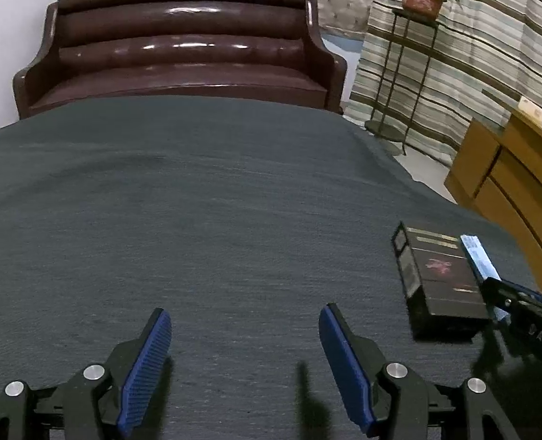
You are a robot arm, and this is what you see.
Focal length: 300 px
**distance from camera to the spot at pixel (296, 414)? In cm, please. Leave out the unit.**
11.8

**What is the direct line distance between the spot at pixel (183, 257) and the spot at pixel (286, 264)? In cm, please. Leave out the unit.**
6.7

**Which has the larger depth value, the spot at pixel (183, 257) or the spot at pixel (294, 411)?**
spot at pixel (183, 257)

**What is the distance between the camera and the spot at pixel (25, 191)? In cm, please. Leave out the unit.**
20.7

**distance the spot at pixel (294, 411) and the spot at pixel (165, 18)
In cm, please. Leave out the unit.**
206.1

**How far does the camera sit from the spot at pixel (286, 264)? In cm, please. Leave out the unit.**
19.0

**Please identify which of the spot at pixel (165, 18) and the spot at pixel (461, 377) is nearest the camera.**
spot at pixel (461, 377)

